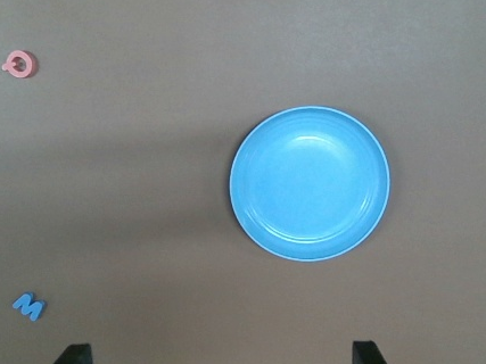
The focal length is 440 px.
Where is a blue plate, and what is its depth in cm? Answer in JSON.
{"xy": [310, 174], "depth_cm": 56.0}
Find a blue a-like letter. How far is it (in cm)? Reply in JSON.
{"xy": [26, 306], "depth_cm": 61.3}
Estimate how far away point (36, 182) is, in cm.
57.8
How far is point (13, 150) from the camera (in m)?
0.569
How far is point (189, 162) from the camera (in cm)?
56.5
